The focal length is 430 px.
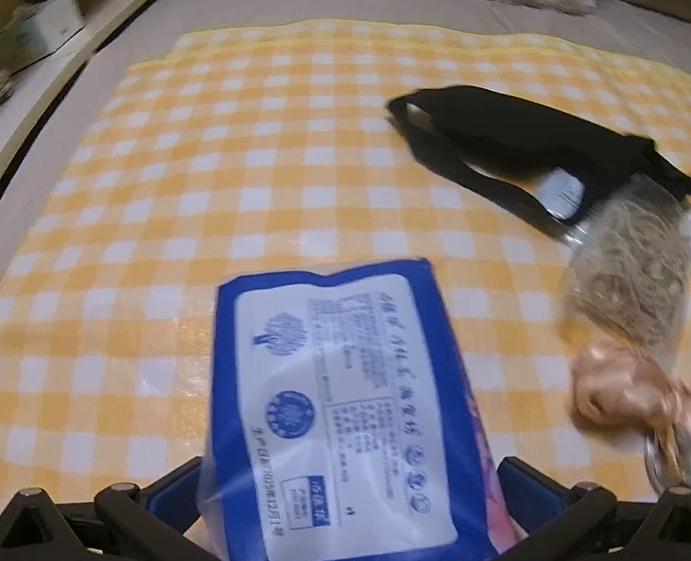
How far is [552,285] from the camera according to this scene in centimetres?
22.5

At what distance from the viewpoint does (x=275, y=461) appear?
11.4cm

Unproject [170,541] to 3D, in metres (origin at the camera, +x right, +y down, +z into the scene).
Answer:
(-0.034, 0.048, 0.064)

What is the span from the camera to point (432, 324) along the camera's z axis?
0.148 m

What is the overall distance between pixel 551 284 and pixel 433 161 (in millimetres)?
112

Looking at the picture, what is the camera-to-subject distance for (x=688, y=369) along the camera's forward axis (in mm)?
187

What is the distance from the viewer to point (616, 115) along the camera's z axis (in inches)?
12.92

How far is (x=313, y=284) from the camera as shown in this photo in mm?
155

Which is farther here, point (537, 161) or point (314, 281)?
point (537, 161)

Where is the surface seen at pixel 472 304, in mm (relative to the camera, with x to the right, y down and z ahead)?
(66, 11, 214)

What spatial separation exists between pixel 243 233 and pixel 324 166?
75 mm

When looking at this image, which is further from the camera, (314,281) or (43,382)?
(43,382)

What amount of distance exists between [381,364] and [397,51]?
365 millimetres

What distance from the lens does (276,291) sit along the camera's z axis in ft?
0.501

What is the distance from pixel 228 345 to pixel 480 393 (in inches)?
4.56

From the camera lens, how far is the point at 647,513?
0.069m

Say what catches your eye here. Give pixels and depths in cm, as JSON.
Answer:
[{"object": "ribbon", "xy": [625, 391], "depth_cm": 15.8}]

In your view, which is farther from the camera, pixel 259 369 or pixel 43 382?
pixel 43 382
